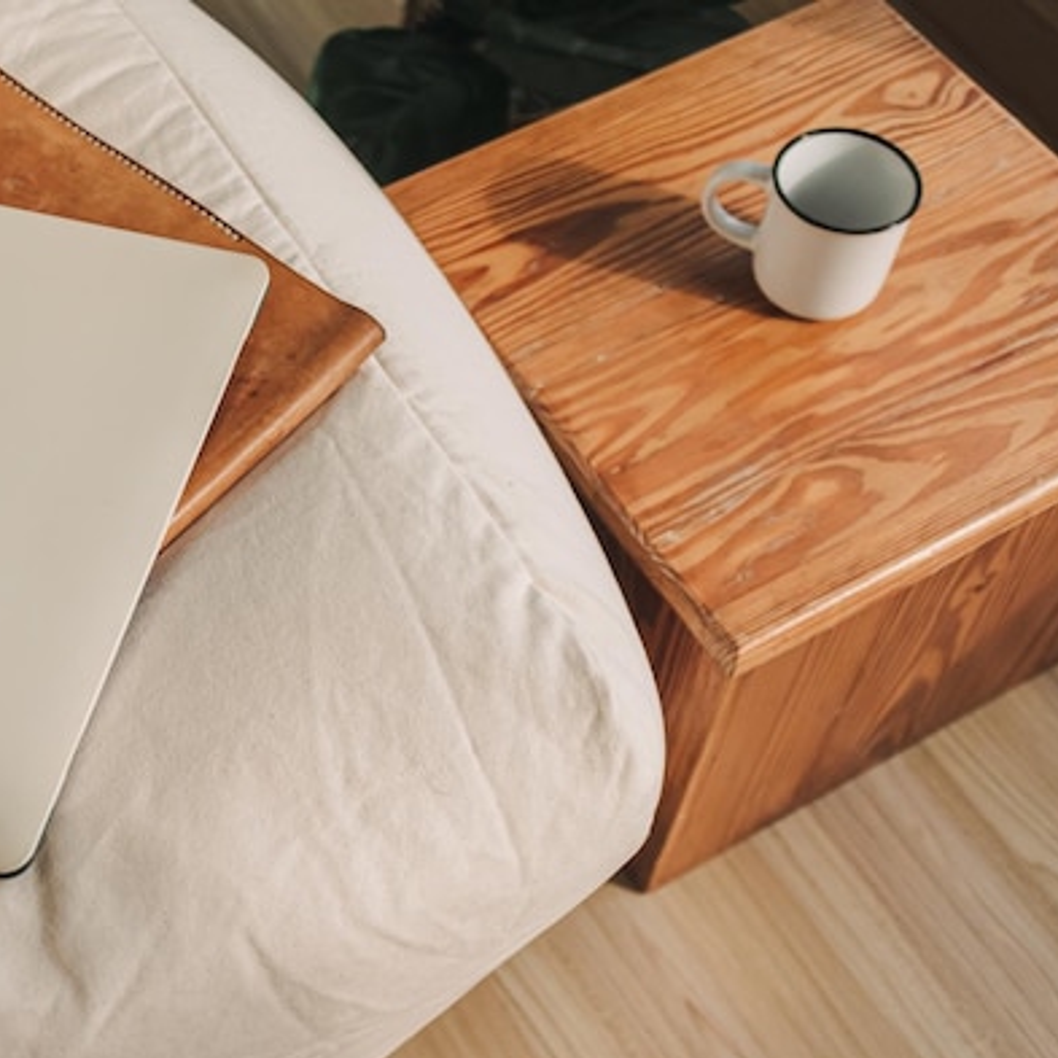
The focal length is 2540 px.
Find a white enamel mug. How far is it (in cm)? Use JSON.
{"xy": [822, 219], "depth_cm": 136.5}
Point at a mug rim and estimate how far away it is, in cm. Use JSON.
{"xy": [862, 135], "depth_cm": 135.5}
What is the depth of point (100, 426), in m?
1.17
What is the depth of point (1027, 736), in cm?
162.9
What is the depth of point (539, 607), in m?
1.15
